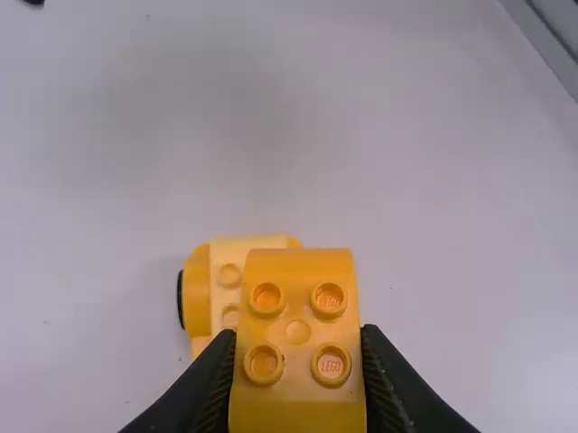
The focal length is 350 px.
3D distance between the yellow block seen at <298, 400> and the spot at <334, 80> - 22.8 cm
3D distance between the spot at <288, 305> and the spot at <76, 296> - 12.4 cm
3D distance between the spot at <106, 406> and the spot at <423, 152> - 22.2 cm
3D distance between the spot at <55, 418> and the spot at <210, 142> - 15.5 cm
closer to viewer the spot at <106, 406> vs the yellow block seen at <298, 400> - the yellow block seen at <298, 400>
closest between the spot at <334, 80> and the spot at <288, 305> - the spot at <288, 305>
